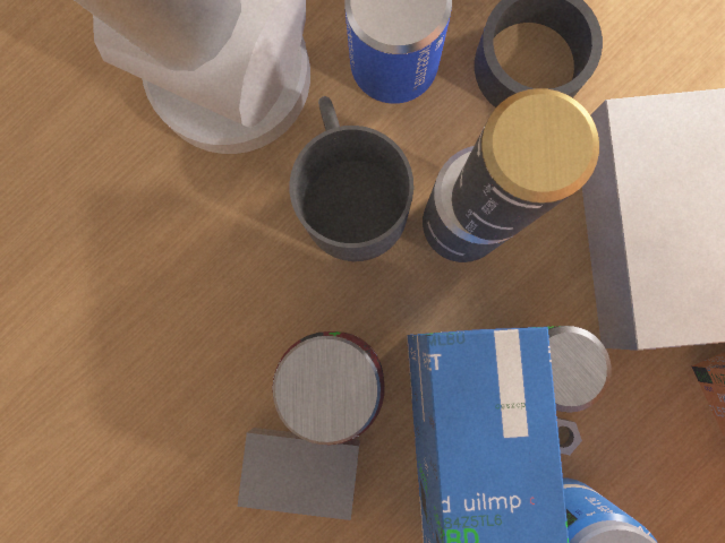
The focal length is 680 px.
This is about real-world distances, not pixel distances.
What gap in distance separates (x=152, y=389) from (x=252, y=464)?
0.107 m

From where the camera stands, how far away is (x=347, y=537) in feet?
1.765

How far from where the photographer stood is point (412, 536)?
53.7 centimetres

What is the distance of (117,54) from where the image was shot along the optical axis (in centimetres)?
46.3

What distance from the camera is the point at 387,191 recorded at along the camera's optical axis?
0.558 metres

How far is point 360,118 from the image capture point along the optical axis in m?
0.569

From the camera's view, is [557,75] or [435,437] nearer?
[435,437]

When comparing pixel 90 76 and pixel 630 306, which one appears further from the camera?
pixel 90 76

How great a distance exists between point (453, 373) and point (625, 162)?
24.8 centimetres

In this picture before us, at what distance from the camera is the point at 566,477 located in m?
0.539

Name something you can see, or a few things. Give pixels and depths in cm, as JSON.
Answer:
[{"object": "block", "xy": [298, 474], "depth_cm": 51.4}, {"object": "can", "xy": [395, 45], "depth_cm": 46.0}, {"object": "box", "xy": [487, 437], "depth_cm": 32.3}, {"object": "mug", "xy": [351, 189], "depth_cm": 55.9}]

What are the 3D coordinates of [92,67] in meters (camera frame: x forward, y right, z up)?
(0.578, -0.231, 0.175)

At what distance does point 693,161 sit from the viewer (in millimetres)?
482

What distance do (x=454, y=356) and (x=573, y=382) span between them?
0.124m

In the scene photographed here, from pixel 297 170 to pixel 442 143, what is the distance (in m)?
0.148

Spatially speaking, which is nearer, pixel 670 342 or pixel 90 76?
pixel 670 342

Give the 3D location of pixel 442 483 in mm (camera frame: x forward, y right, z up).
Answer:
(322, 38, -101)

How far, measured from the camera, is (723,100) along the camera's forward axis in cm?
48.6
